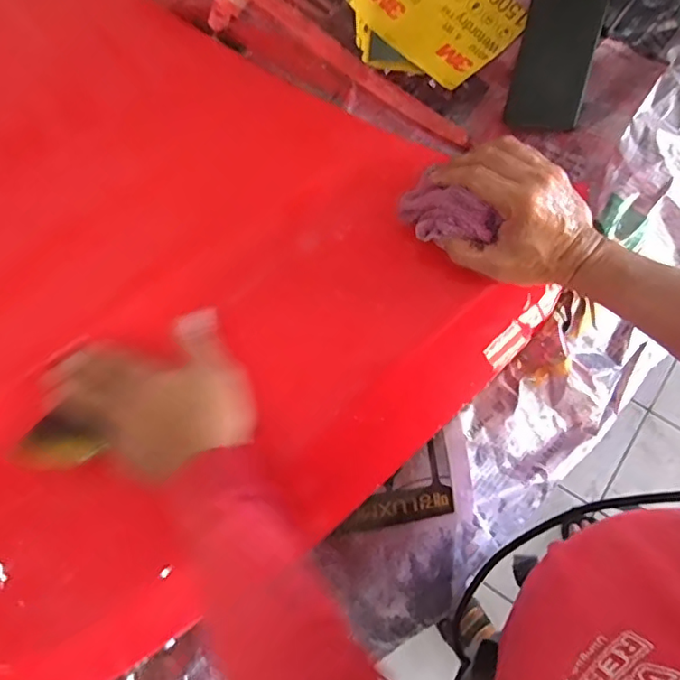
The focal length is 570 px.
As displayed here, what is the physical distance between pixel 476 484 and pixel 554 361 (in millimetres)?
137

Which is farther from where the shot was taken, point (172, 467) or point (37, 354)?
point (37, 354)

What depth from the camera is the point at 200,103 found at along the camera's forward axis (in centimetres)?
56.0

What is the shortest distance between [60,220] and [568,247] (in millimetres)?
471

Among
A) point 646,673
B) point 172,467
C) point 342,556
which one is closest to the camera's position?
point 646,673

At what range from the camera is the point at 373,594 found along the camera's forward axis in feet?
1.684

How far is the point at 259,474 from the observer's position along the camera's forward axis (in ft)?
1.421

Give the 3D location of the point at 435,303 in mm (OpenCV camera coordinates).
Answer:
(88, -33, 509)

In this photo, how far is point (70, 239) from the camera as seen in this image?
0.572 metres

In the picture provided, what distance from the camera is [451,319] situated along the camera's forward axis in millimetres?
507

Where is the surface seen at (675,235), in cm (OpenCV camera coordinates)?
(33.3, -10.4, 53.1)

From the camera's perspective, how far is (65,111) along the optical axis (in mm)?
588

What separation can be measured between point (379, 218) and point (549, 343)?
19.5 cm

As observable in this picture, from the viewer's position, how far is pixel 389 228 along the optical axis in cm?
51.5

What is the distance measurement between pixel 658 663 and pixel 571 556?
17.1 centimetres

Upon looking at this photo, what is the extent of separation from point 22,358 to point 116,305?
10.0cm

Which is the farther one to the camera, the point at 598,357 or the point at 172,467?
the point at 598,357

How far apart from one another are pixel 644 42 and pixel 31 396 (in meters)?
0.637

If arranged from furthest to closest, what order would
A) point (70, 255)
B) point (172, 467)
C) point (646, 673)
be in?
point (70, 255), point (172, 467), point (646, 673)

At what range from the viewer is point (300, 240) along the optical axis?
52.4 cm

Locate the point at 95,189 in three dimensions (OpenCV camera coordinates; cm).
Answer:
(-23.0, -14.3, 57.1)

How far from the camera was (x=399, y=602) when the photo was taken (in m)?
0.530

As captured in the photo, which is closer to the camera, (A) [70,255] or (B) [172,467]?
(B) [172,467]
